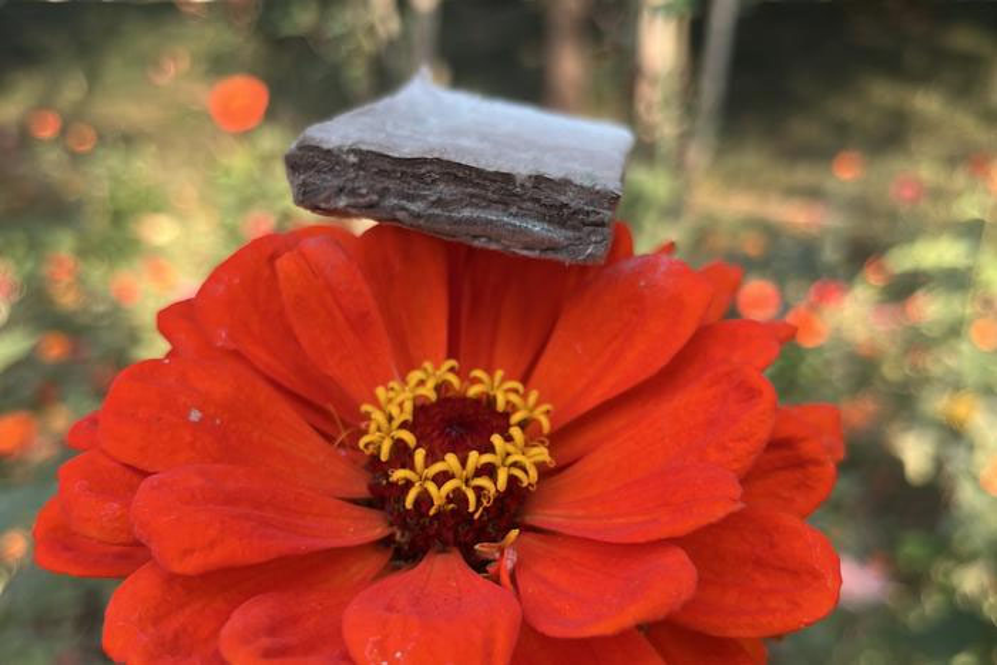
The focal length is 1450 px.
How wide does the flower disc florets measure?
2.1 cm.
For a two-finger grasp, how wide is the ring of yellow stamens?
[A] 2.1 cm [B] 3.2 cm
A
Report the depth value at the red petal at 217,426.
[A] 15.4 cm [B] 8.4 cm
A
